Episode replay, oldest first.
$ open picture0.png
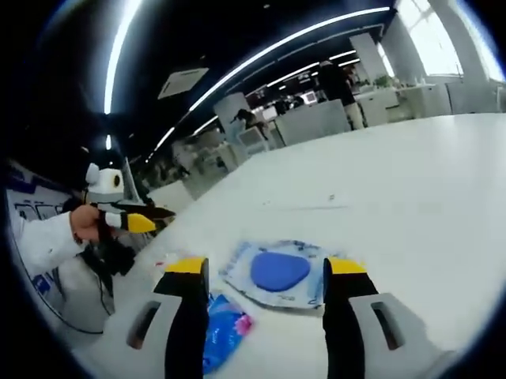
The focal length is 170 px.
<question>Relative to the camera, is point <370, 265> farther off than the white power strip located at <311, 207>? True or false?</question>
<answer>False.</answer>
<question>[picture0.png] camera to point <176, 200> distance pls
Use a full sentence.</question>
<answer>The range from the camera to point <176, 200> is 198.0 centimeters.</answer>
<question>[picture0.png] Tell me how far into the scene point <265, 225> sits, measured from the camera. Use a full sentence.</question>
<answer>Seen from the camera, point <265, 225> lies at a depth of 39.9 centimeters.</answer>
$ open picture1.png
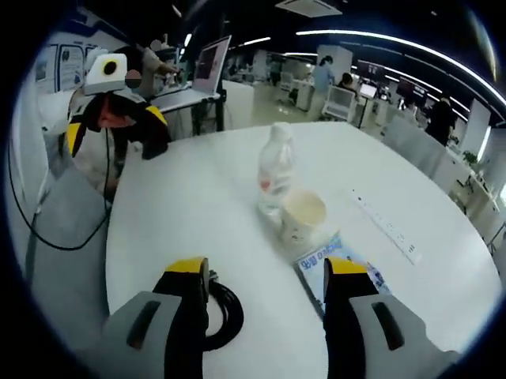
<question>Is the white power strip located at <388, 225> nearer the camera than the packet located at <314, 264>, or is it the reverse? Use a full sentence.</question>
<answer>Comparing the white power strip located at <388, 225> with the packet located at <314, 264>, the nearer to the camera is the packet.</answer>
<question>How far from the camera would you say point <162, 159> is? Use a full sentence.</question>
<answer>Relative to the camera, point <162, 159> sits at a depth of 46.6 centimeters.</answer>
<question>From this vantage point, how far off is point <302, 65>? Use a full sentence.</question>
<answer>The range from the camera to point <302, 65> is 387.8 centimeters.</answer>
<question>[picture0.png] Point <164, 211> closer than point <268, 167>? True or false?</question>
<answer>True.</answer>
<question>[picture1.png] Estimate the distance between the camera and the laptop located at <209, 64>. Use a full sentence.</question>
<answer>Seen from the camera, the laptop located at <209, 64> lies at a depth of 54.2 centimeters.</answer>
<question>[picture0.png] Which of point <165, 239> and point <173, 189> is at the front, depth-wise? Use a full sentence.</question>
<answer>Depth-wise, of point <165, 239> and point <173, 189>, the nearer is point <165, 239>.</answer>
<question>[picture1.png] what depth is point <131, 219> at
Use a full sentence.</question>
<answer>From where the picture was taken, point <131, 219> is about 27.7 centimeters away.</answer>
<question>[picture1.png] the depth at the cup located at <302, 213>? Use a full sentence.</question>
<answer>The cup located at <302, 213> sits 23.4 centimeters from the camera.</answer>
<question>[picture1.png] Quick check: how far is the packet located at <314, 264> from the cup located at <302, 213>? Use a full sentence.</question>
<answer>The cup located at <302, 213> lies at a distance from the packet located at <314, 264> of about 8.9 centimeters.</answer>
